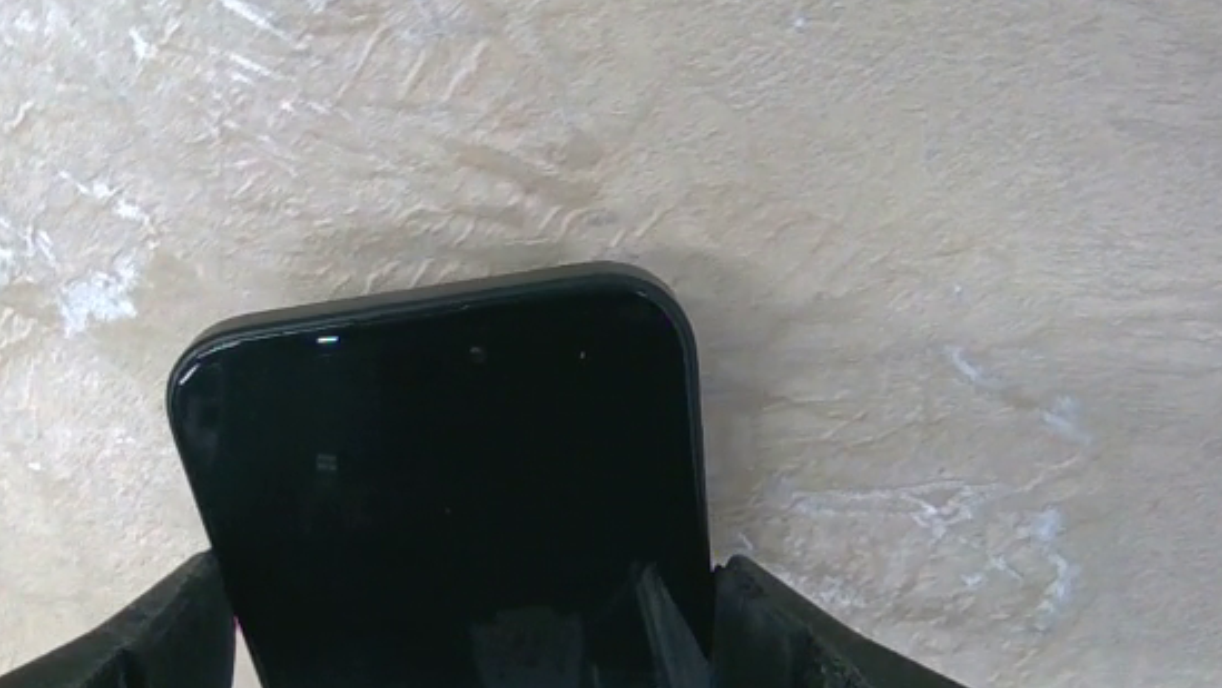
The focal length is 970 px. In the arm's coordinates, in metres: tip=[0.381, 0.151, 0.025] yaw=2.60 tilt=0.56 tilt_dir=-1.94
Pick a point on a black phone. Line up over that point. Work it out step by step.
Black phone: at (475, 597)
Where the gripper would land: (477, 575)
Offset right in the picture ≈ 0.000 m
Offset up in the picture ≈ 0.001 m
Picture right, in the arm's axes = (cos(yaw), sin(yaw)) = (cos(2.60), sin(2.60)) = (-0.857, 0.516)
Picture up, in the arm's axes = (-sin(yaw), cos(yaw)) = (-0.516, -0.857)
Move = offset right * picture right + offset up * picture up = 0.000 * (-0.857, 0.516) + 0.001 * (-0.516, -0.857) = (-0.001, -0.001) m
New position = tip + move = (0.381, 0.151) + (-0.001, -0.001) = (0.380, 0.150) m
Length of the move = sqrt((-0.001)^2 + (-0.001)^2) = 0.001 m
Lined up before moving (within 0.02 m)? 0.001 < 0.02, so yes
